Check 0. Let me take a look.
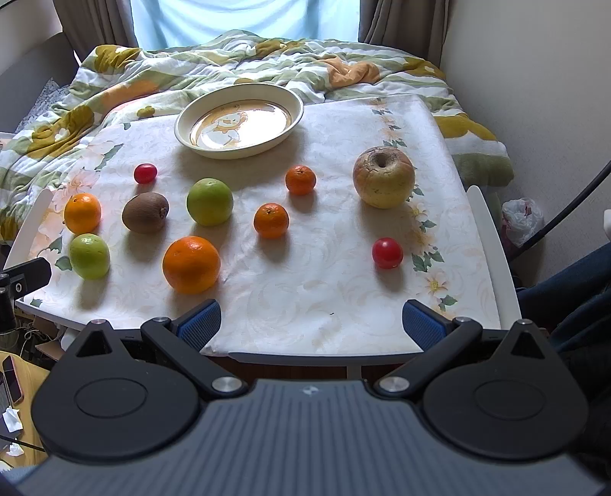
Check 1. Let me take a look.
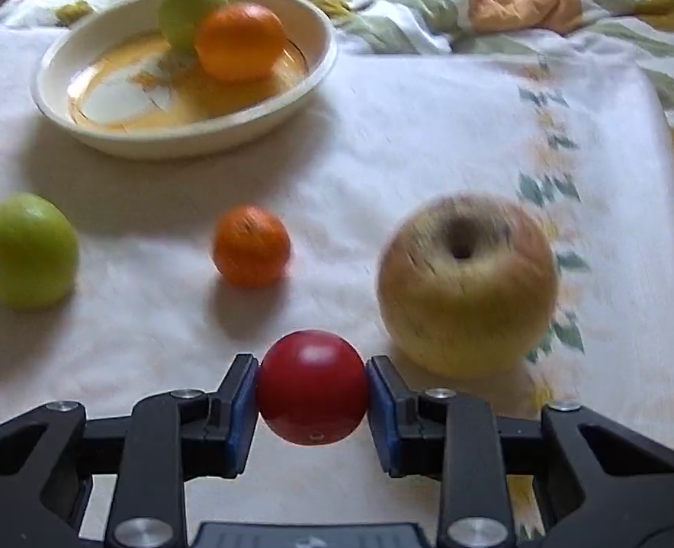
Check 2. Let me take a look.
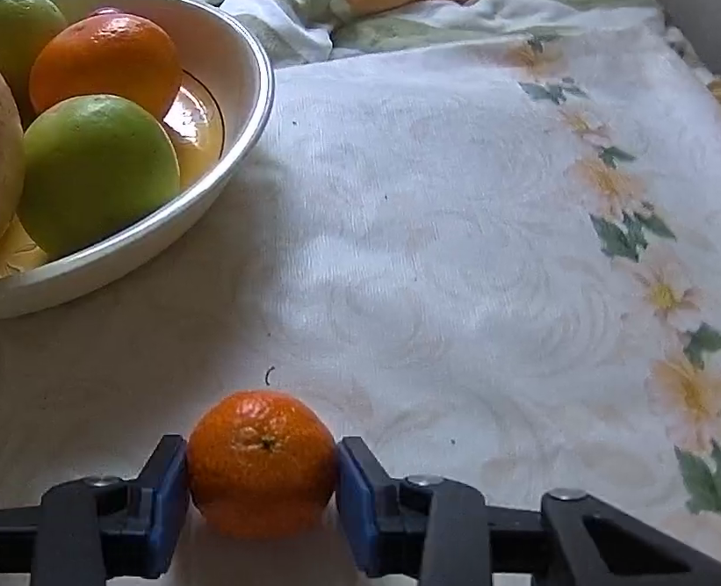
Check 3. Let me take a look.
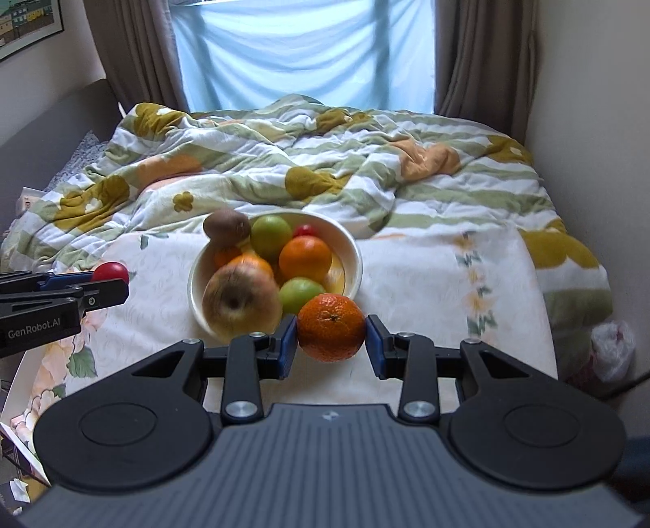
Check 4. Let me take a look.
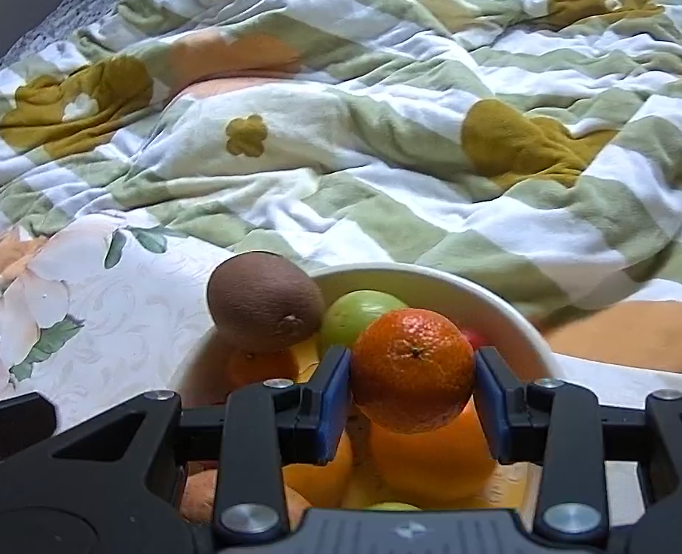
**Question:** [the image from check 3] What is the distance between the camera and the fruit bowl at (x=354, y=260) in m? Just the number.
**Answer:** 0.326

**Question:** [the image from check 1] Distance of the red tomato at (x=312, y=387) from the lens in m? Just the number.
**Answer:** 0.124

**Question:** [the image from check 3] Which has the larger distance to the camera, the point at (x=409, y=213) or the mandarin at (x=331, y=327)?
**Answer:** point at (x=409, y=213)

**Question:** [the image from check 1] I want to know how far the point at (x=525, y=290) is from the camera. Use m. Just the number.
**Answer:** 0.187

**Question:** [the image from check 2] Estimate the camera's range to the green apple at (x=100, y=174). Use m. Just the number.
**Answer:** 0.169

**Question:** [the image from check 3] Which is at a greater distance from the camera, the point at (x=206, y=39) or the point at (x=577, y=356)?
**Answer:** point at (x=206, y=39)

